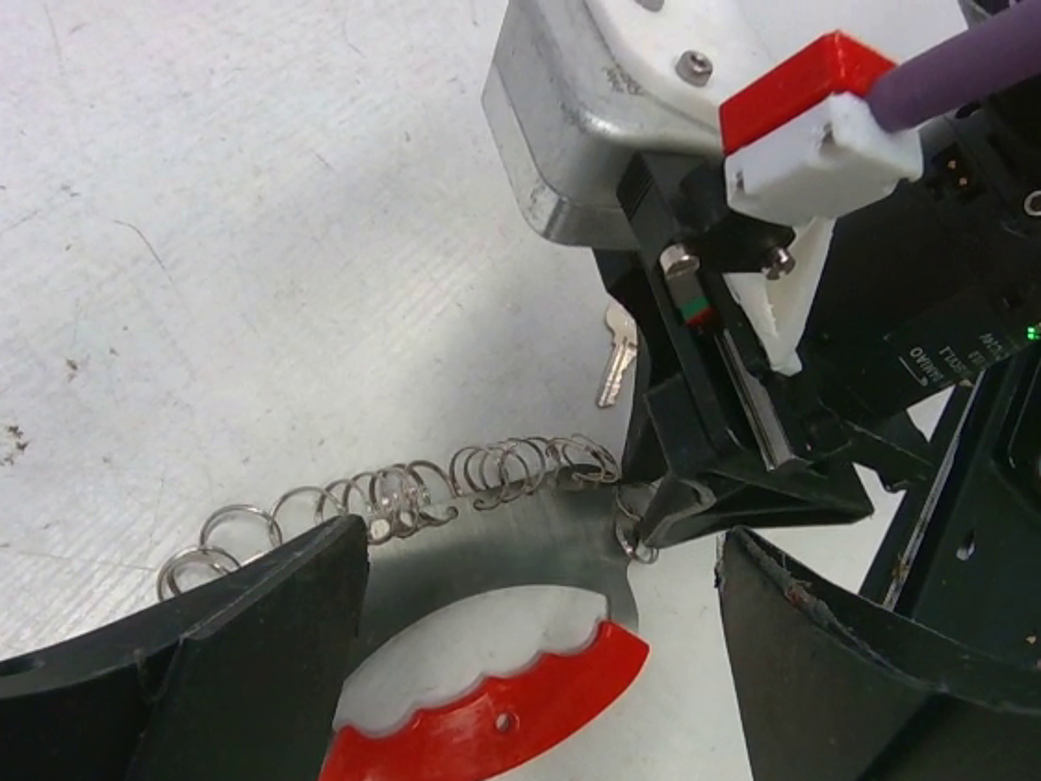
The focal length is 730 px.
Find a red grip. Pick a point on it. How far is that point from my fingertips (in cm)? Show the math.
Where the fingertips would meet: pixel (539, 537), depth ≈ 14.9 cm
Red grip: pixel (459, 742), depth ≈ 23.0 cm
Ahead = object depth − fingertip depth = 23.0 − 14.9 = 8.1 cm
Right of the fingertips ≈ -2.8 cm
Down from the fingertips ≈ 7.4 cm
Total distance = √(ahead² + right² + down²) = √(8.1² + (-2.8)² + 7.4²) = 11.3 cm
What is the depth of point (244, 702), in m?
0.094
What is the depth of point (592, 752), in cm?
25.0
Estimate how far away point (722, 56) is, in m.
0.115
